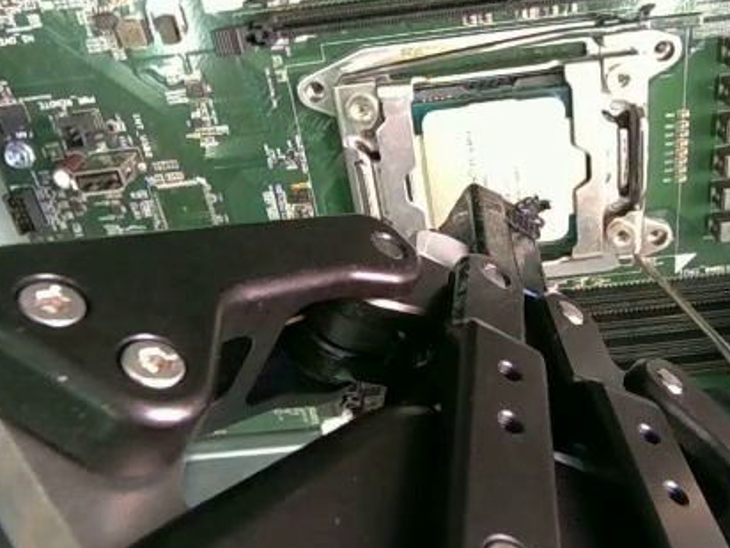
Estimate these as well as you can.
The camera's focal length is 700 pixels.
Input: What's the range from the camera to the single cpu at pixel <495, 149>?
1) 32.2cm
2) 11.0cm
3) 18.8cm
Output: 3
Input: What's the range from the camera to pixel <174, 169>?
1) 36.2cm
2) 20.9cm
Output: 2
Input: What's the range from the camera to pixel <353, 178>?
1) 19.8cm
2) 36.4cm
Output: 1
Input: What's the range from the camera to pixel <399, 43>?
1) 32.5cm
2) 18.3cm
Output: 2
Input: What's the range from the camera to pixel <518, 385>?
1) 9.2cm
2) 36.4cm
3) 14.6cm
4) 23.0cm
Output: 1
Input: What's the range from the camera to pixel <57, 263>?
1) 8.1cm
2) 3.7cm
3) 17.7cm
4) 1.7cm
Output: 1
